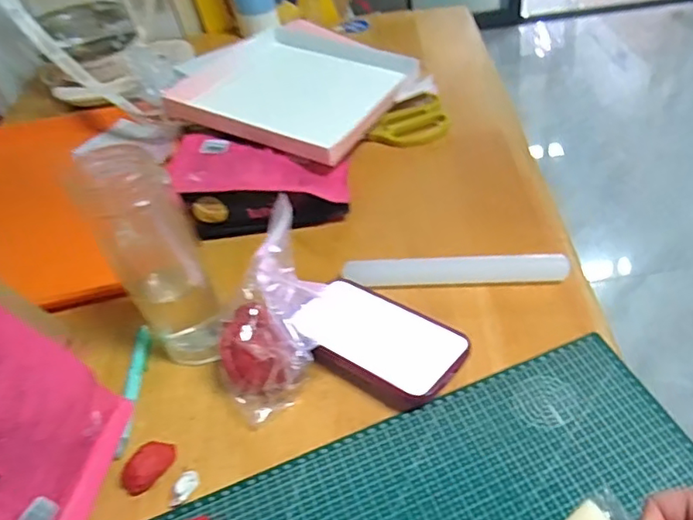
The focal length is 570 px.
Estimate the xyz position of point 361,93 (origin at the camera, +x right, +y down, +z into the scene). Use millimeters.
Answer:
(31, -232, 869)

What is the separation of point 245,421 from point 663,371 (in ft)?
3.687

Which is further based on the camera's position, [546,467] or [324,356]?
[324,356]

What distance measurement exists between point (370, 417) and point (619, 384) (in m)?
0.209

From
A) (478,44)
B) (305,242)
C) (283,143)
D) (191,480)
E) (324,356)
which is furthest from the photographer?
(478,44)

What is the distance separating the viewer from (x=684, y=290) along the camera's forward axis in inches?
54.40

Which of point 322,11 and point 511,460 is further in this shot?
point 322,11

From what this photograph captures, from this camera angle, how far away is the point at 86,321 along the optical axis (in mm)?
594

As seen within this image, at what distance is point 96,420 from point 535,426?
34.4 centimetres

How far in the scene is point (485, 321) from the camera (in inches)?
20.29

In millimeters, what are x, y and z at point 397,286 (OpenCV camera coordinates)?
(52, 27, 558)

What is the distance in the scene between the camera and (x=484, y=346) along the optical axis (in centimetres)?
49.5

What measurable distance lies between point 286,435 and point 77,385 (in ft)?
0.511

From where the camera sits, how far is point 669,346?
4.161 ft

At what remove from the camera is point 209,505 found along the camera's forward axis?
434 mm

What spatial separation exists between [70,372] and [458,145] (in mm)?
503

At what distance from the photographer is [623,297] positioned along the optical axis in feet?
4.634

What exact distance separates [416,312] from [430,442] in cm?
12.5

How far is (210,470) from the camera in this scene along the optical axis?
459mm

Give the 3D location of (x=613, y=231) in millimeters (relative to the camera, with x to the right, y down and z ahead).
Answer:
(813, -89, 1655)

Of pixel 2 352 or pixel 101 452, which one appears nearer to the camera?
pixel 2 352

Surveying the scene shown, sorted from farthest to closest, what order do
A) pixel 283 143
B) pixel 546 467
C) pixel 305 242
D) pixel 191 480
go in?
pixel 283 143 > pixel 305 242 > pixel 191 480 > pixel 546 467

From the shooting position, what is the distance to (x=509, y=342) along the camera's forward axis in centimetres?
49.5
